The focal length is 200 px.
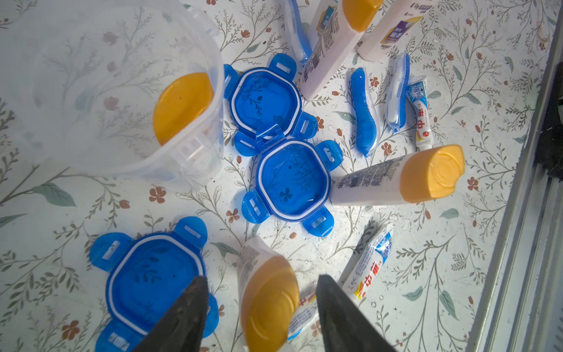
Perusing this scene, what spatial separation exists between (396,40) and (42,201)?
40.8 cm

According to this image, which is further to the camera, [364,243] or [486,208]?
[486,208]

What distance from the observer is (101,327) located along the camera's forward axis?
17.4 cm

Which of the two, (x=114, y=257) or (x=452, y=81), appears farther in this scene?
(x=452, y=81)

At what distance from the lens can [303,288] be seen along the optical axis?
20.3 cm

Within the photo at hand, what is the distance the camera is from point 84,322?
17.2 centimetres

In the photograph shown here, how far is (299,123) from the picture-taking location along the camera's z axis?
22.9 centimetres

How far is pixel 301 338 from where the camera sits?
195 millimetres

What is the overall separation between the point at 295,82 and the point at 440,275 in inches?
10.73

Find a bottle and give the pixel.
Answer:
(267, 298)

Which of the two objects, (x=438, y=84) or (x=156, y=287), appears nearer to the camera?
(x=156, y=287)

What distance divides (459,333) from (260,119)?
31.7 cm

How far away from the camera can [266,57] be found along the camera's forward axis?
23.6 centimetres

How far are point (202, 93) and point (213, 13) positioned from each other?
7.92 inches

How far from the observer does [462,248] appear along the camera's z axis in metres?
0.237

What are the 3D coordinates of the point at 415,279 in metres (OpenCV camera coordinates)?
(0.167, 0.112, 0.222)

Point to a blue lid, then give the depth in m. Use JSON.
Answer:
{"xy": [153, 275], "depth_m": 0.186}

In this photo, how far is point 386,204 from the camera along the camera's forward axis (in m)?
0.148

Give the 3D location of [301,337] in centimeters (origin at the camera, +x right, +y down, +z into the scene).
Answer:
(3.4, 15.2, 19.6)
